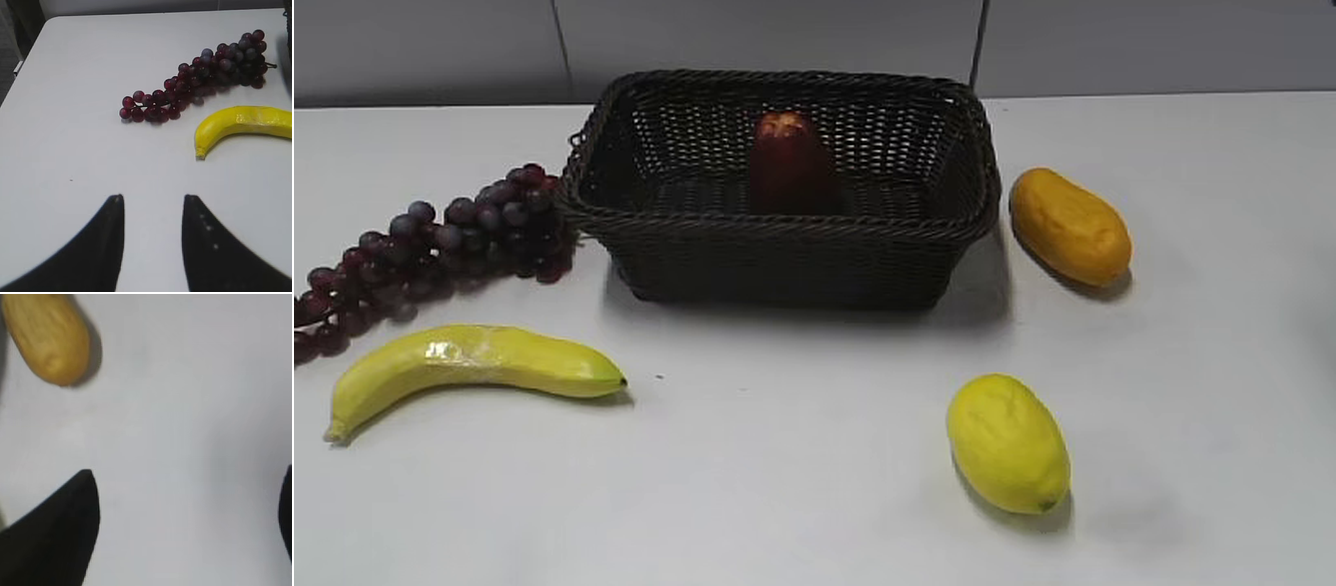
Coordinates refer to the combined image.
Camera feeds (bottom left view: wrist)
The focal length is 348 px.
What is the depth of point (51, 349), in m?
0.303
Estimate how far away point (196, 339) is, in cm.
36.4
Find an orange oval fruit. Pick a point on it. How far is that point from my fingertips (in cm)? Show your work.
Where the fingertips would meet: pixel (190, 497), depth: about 12.1 cm
Orange oval fruit: pixel (45, 326), depth: about 30.3 cm
Forward = object depth - fingertip depth = 30.3 - 12.1 = 18.2 cm
Right of the fingertips: about -12.7 cm
Down from the fingertips: about -11.0 cm
Total distance = sqrt(forward^2 + right^2 + down^2) = sqrt(18.2^2 + (-12.7)^2 + (-11.0)^2) = 24.8 cm
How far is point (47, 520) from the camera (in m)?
0.084
